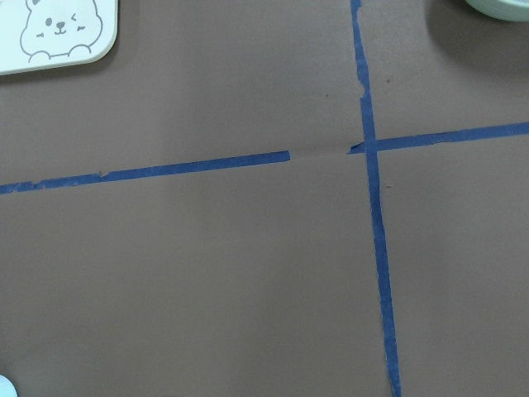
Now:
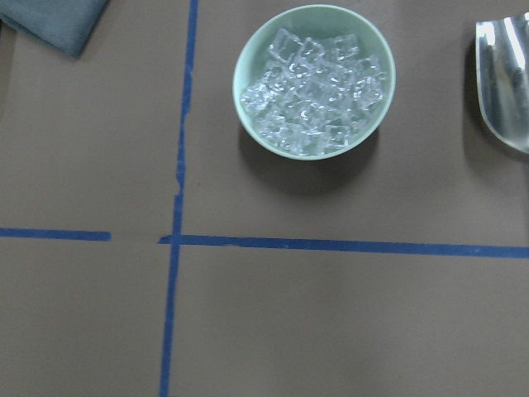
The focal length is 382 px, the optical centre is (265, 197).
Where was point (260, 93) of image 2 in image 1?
out of view
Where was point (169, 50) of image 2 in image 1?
out of view
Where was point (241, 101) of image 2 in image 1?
out of view
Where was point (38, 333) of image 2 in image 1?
[217, 277]
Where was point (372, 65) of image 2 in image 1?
out of view
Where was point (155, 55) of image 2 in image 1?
out of view
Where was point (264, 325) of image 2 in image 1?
[500, 225]
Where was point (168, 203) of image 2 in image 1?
[353, 107]
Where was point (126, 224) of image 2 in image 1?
[307, 139]
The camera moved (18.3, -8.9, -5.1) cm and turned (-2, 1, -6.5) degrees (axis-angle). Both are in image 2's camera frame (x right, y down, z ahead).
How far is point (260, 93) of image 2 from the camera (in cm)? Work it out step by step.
Match in image 1: out of view, so can't triangulate
Depth ≈ 34.9 cm
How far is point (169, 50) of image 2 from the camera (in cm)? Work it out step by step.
Match in image 1: out of view, so can't triangulate
Depth ≈ 41.1 cm
